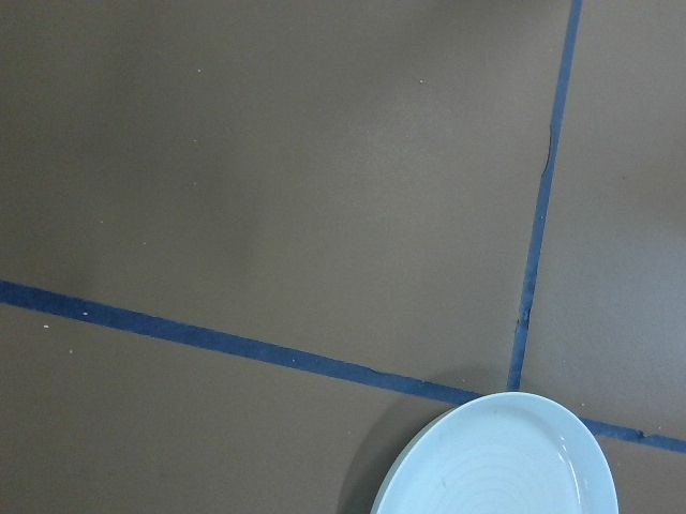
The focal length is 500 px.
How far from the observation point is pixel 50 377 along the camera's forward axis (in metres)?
0.222

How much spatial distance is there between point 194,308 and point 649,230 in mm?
341

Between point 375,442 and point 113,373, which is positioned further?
point 375,442

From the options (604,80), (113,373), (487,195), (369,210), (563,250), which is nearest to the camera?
(113,373)

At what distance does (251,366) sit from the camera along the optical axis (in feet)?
0.844

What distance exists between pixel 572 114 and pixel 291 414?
28.6cm

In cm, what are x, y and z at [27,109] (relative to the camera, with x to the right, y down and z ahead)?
(-14.4, -6.8, 22.6)

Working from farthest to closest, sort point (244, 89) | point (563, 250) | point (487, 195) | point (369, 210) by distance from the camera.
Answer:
point (563, 250)
point (487, 195)
point (369, 210)
point (244, 89)

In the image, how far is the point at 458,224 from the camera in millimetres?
314

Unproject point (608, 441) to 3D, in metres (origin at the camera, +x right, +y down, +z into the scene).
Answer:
(0.188, 0.129, 0.353)

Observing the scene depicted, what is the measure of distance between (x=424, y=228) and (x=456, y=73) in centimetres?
10.5

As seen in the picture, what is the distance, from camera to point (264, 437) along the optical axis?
0.844 ft

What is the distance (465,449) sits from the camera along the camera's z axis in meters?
0.299

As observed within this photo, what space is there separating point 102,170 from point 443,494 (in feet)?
0.843

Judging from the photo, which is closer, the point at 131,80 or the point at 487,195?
the point at 131,80

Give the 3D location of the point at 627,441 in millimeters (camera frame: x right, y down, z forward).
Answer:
(206, 132, 361)

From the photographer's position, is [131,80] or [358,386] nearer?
[131,80]

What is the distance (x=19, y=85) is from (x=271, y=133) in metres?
0.118

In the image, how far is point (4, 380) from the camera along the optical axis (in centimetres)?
21.5

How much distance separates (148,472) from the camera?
23.5 centimetres

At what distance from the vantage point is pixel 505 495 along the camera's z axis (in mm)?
312

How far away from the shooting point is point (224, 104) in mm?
261

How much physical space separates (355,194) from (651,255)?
251 mm
